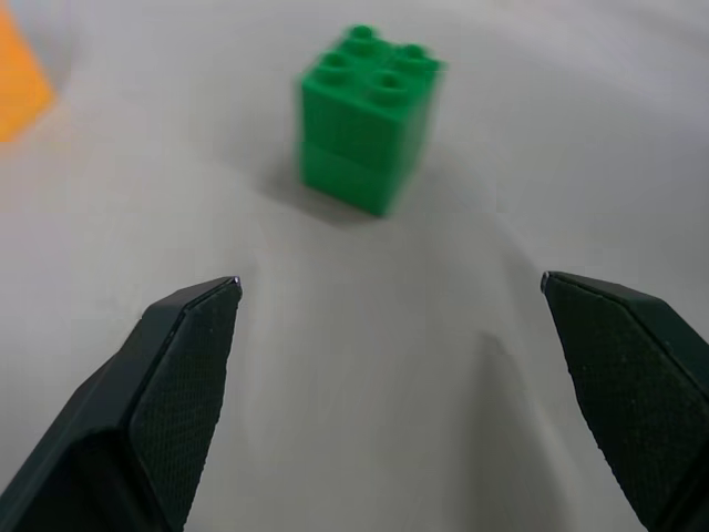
Question: Can you tell how far the spot at pixel (329, 142) is from the camera?
1. 13.1 cm 2. 27.6 cm 3. 19.0 cm
Answer: 1.

Question: Estimate how far the spot at pixel (248, 180) lies from the spot at pixel (147, 411) in the physical scene.
1. 10.7 cm 2. 5.2 cm 3. 2.6 cm
Answer: 1.

Question: depth check: the spot at pixel (388, 64) vs the spot at pixel (248, 180), which is farther
1. the spot at pixel (248, 180) 2. the spot at pixel (388, 64)
Answer: 1.

